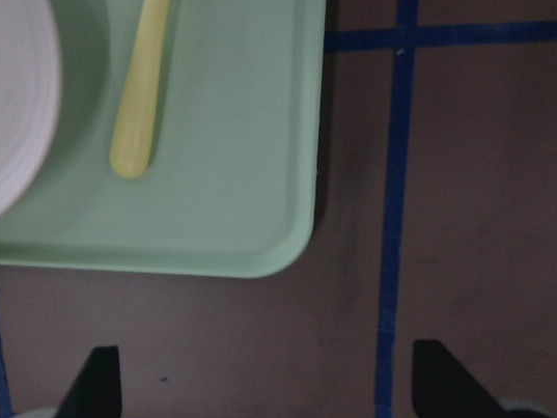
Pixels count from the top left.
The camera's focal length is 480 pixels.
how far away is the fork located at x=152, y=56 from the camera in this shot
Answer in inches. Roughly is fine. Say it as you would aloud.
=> ten inches
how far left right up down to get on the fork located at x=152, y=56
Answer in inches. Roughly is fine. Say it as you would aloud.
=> left two inches, then up four inches
